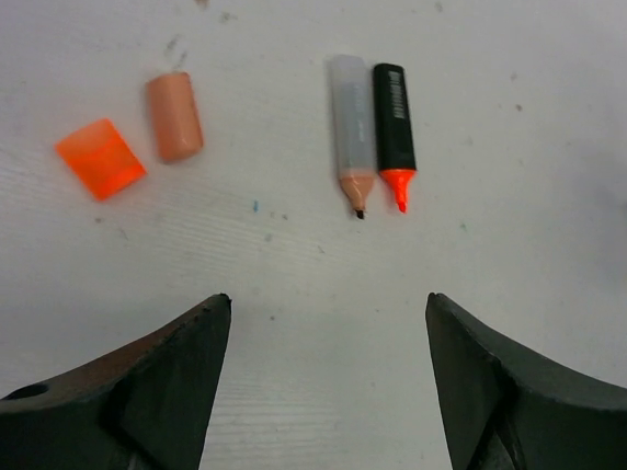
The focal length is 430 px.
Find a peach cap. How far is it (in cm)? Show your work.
Position in the image: (173, 130)
Endpoints: (164, 75), (184, 159)
Apparent size = sqrt((184 - 164)**2 + (159 - 75)**2) = 86 px
True size ~ 4.1 cm
Depth = focal length * true size / apparent size = 430 * 4.1 / 86 = 20.5 cm
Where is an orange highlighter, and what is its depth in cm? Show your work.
Position in the image: (394, 123)
Endpoints: (387, 64), (401, 211)
Apparent size = sqrt((401 - 387)**2 + (211 - 64)**2) = 148 px
True size ~ 9.8 cm
Depth = focal length * true size / apparent size = 430 * 9.8 / 148 = 28.5 cm
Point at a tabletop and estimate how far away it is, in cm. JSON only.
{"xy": [330, 249], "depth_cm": 26.4}
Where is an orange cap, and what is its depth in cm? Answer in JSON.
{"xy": [102, 158], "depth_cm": 19.3}
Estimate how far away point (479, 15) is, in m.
0.347
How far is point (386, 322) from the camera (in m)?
0.280
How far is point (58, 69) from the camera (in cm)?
19.9
